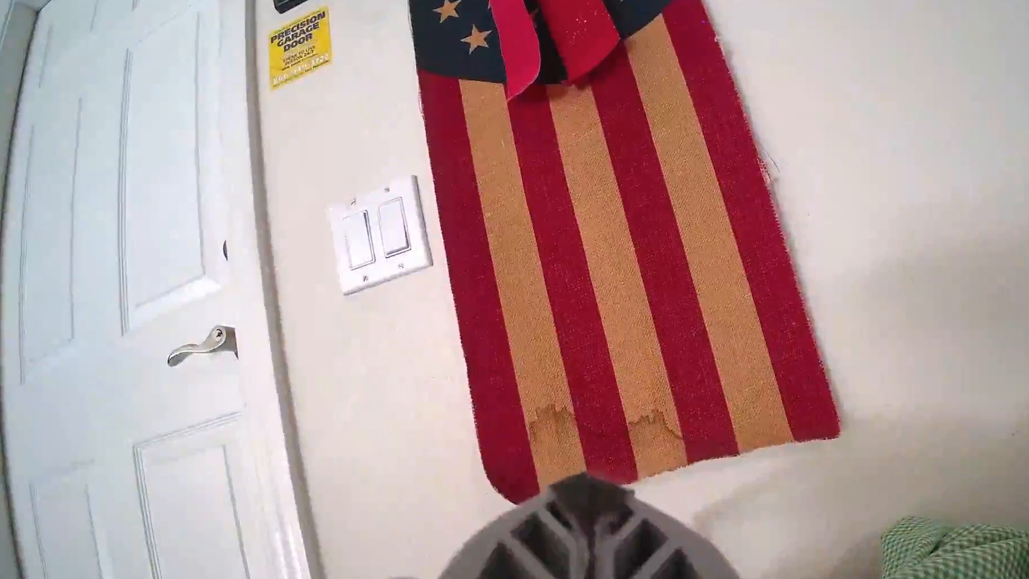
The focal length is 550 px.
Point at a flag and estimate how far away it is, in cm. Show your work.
Position in the image: (634, 322)
Edge pixels: (444, 240), (754, 145)
Size in the image = sqrt((754 - 444)**2 + (240 - 145)**2) = 324 px
Physical size ~ 34.0 cm
Depth = focal length * physical size / size in the image = 550 * 34.0 / 324 = 57.7 cm
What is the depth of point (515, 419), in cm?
55.1
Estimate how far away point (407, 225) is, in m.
0.618
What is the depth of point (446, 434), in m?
0.583
